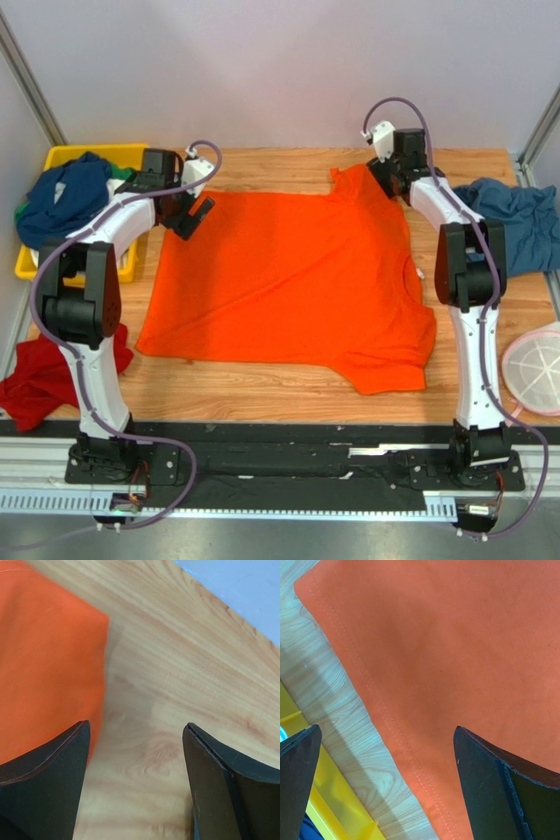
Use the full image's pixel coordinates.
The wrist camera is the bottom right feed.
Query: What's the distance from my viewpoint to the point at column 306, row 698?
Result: 8.9 in.
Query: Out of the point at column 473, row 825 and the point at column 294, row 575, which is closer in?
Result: The point at column 473, row 825.
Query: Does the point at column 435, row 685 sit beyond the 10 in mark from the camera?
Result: No.
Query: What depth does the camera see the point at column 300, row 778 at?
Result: 4.3 in.
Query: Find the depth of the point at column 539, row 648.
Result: 7.1 in.
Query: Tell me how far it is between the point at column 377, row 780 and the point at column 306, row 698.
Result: 4.0 in.
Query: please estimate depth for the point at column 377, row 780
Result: 9.1 in.
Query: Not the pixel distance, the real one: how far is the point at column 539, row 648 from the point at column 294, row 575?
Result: 7.9 in.
